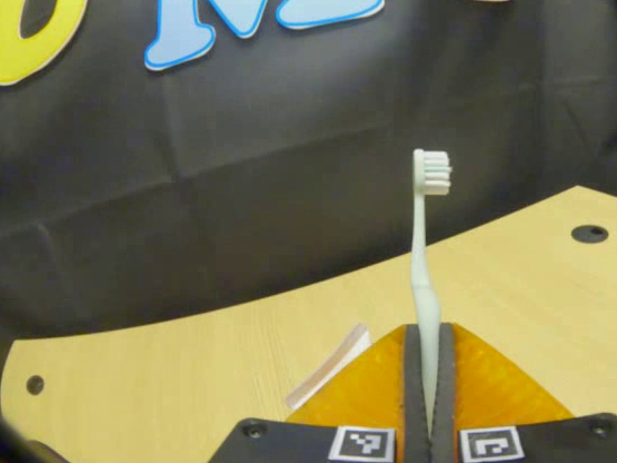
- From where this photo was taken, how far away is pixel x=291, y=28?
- Approx. 482 millimetres.
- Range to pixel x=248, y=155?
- Approx. 539 millimetres.
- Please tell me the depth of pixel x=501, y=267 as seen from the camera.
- Approx. 400 millimetres.
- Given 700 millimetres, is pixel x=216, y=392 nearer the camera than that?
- Yes.
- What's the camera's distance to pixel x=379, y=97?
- Approx. 529 millimetres.
